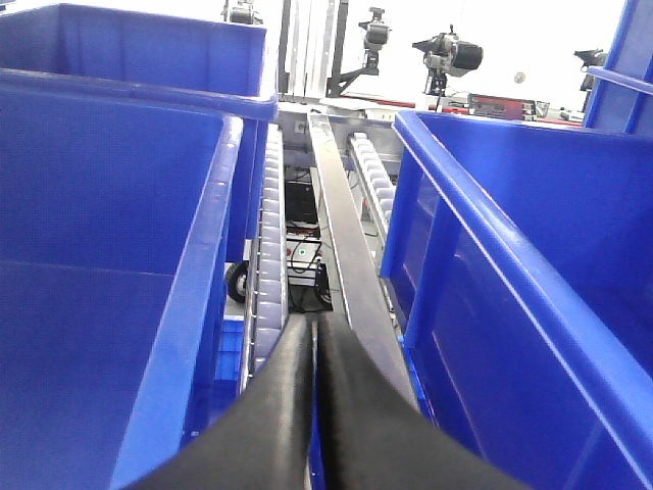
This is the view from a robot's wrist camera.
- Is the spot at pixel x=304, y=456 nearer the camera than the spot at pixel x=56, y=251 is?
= Yes
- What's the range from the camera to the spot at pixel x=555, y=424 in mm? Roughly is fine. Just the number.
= 227
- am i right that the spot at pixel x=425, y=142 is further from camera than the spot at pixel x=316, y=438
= Yes
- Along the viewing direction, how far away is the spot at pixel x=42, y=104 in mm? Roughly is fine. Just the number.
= 391
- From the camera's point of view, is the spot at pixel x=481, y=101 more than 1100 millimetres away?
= Yes
